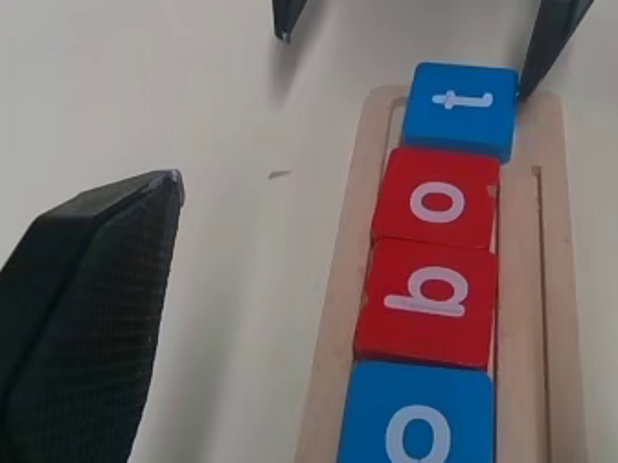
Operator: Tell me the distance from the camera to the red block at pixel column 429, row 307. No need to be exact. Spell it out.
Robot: seventeen centimetres
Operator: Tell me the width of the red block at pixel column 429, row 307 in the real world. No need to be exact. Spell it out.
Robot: three centimetres
